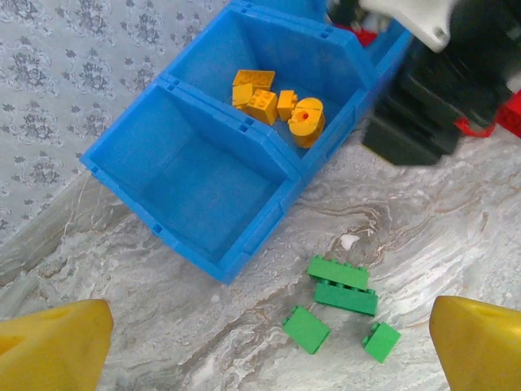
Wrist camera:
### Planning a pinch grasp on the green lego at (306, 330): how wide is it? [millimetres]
Approx. 41 millimetres.

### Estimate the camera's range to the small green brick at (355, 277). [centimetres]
Approx. 33.5 centimetres.

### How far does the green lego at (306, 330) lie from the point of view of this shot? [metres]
Approx. 0.326 metres.

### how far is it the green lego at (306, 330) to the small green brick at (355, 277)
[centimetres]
Approx. 7.4 centimetres.

